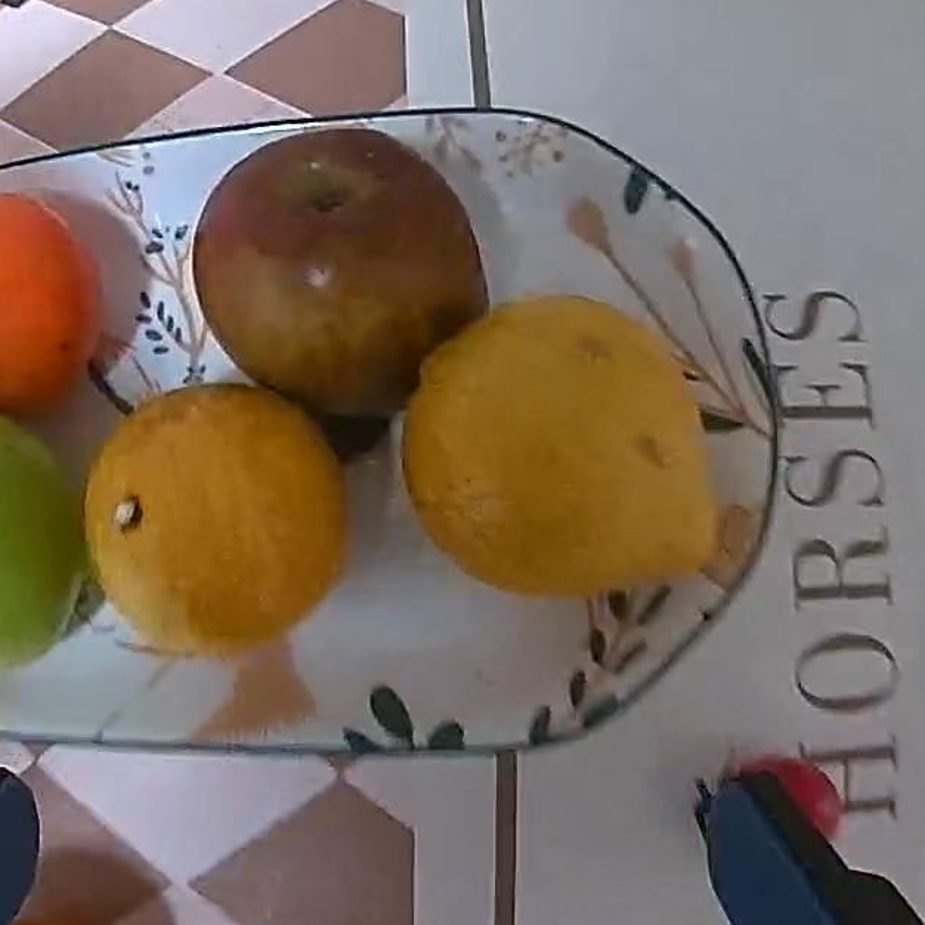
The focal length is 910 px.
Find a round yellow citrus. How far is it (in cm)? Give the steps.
Position in the image: (214, 494)
Edge pixels: (216, 384), (216, 653)
Span in pixels = 653 - 384 = 269 px
Physical span ≈ 5.5 cm
Depth = focal length * physical span / span in pixels = 910 * 5.5 / 269 = 18.6 cm
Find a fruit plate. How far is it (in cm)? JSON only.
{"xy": [412, 655], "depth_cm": 20.8}
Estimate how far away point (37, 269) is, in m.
0.202
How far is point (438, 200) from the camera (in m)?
0.182
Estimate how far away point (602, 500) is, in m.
0.160
